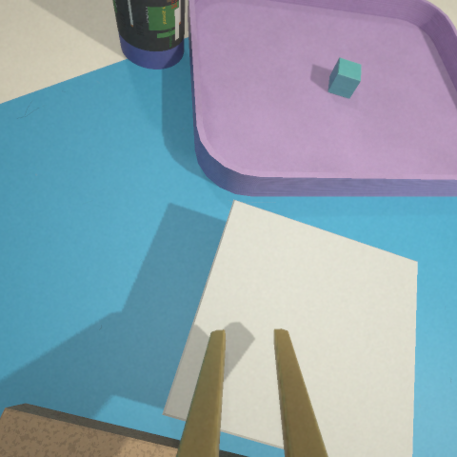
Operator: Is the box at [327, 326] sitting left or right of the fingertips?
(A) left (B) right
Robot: B
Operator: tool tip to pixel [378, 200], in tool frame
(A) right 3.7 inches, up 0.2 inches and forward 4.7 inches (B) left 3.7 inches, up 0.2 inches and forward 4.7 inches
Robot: A
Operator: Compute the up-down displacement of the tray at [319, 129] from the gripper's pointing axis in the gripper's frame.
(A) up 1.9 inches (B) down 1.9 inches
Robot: A
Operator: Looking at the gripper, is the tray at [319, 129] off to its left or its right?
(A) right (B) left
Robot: A
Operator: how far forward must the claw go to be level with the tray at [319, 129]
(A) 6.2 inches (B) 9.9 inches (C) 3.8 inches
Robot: A
